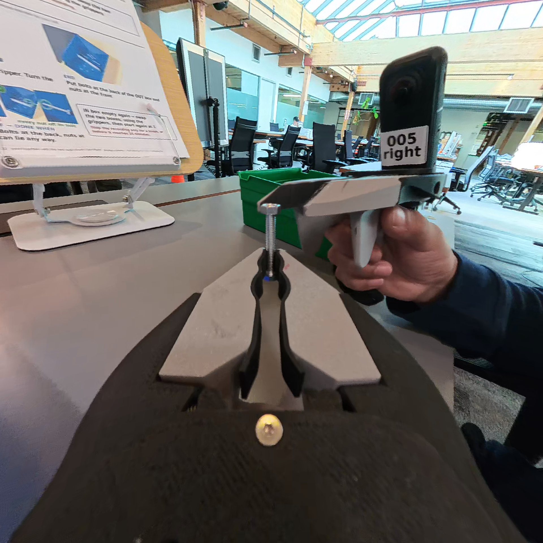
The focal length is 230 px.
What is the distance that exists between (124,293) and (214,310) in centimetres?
23.2

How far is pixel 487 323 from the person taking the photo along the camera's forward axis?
8.47 inches

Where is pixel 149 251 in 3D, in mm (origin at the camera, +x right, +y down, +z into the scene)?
(-188, -31, 351)

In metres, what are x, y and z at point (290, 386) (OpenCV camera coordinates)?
(0.014, 0.089, 0.176)

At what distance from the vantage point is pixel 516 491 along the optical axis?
8.80 inches

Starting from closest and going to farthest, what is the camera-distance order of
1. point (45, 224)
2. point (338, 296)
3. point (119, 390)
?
point (119, 390), point (338, 296), point (45, 224)

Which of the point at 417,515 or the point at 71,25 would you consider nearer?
the point at 417,515

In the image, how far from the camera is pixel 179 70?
751mm

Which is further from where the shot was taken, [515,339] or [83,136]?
[83,136]

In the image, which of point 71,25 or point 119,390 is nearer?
point 119,390

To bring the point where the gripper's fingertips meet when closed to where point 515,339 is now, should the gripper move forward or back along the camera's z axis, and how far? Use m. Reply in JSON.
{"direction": "forward", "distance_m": 0.066}

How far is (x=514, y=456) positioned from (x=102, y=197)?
2.722ft

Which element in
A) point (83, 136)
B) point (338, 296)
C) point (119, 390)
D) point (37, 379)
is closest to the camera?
point (119, 390)

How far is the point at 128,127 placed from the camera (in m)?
0.337

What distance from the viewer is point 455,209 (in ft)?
13.363

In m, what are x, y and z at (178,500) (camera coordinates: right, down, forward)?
(-0.017, 0.041, 0.041)

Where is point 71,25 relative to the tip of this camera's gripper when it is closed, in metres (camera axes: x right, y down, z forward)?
(-0.261, -0.307, 0.146)

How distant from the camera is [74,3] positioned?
302mm

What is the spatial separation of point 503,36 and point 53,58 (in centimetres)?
811.6

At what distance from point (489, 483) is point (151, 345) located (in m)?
0.390

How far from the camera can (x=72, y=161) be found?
27.5cm

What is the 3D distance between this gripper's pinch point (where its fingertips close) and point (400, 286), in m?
0.148

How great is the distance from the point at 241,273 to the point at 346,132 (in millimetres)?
3253

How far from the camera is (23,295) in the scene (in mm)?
246

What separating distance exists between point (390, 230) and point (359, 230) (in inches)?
1.58

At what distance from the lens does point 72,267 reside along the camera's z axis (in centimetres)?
29.5

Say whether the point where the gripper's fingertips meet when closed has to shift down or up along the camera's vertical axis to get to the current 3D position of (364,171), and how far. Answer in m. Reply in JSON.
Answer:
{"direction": "up", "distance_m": 0.070}
